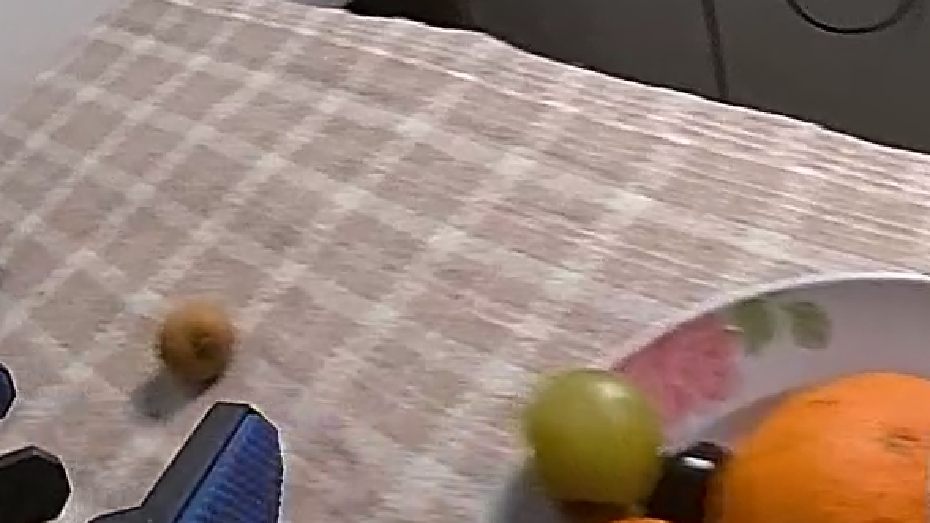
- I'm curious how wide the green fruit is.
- A grasp on the green fruit requires a jaw opening of about 31 mm.
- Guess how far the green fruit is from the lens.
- In this image, the depth of the green fruit is roughly 207 mm.
